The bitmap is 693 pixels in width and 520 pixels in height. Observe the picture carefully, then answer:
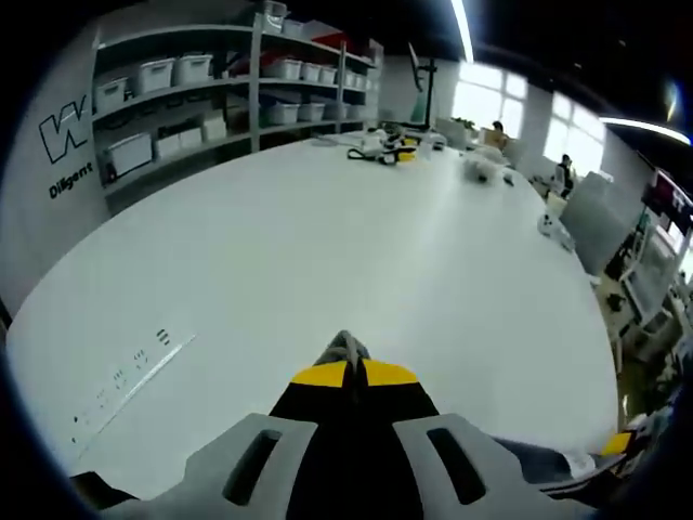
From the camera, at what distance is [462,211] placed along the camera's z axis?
1.554 feet

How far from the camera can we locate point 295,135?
292.5cm

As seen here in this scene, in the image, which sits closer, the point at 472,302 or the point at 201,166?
the point at 472,302

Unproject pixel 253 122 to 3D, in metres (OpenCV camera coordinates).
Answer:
(-0.897, -1.257, 1.726)

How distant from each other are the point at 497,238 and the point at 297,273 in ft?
1.245

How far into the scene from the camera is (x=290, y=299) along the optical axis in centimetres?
24.7

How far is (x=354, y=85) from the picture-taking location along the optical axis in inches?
111.06

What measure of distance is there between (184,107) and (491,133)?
4064mm

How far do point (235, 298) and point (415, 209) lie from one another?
37.0cm

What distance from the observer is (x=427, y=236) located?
37.1 centimetres

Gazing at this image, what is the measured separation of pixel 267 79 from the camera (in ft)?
5.250

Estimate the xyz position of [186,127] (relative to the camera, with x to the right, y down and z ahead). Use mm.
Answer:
(-1657, -1328, 1594)

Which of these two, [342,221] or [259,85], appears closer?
[342,221]

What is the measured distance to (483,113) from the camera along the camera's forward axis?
3.723 meters

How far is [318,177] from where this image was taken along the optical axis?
0.572 m

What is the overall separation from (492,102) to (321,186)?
5477 millimetres

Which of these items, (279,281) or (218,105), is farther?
(218,105)
